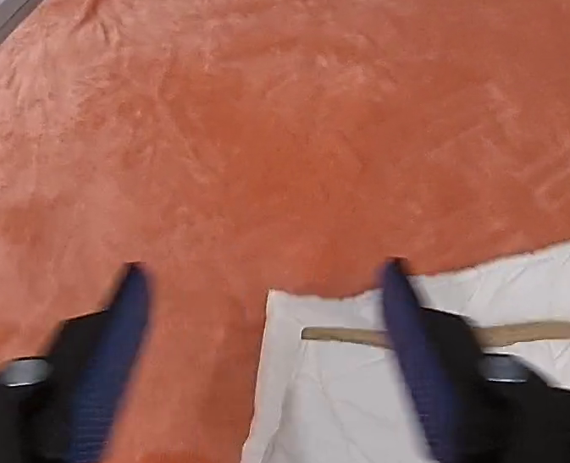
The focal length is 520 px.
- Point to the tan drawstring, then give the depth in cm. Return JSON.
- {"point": [558, 328], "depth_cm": 26.2}
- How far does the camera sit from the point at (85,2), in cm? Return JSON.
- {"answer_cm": 42.9}
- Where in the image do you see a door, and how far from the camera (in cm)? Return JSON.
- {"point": null, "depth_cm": null}
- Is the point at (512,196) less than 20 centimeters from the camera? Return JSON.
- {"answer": false}
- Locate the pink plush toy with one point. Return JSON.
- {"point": null}
